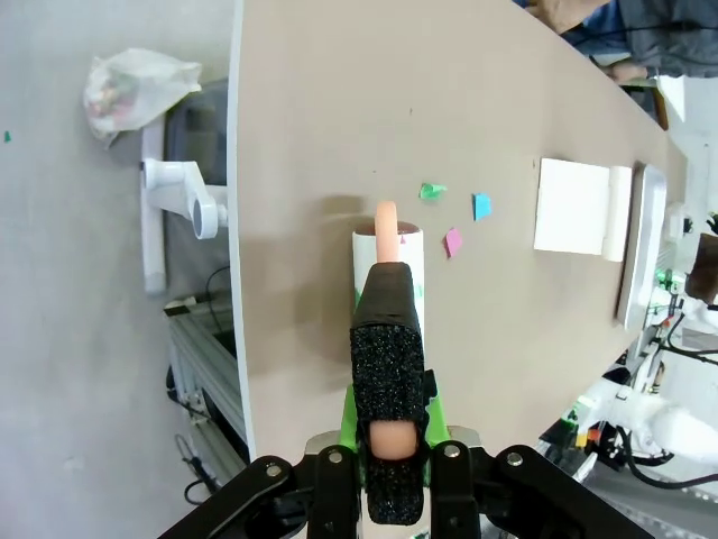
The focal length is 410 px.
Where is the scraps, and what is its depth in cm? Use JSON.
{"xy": [454, 240], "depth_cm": 33.8}
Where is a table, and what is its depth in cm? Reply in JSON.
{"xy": [338, 112], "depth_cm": 24.3}
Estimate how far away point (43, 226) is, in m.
0.762
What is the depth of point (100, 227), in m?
0.857
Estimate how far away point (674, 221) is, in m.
1.685
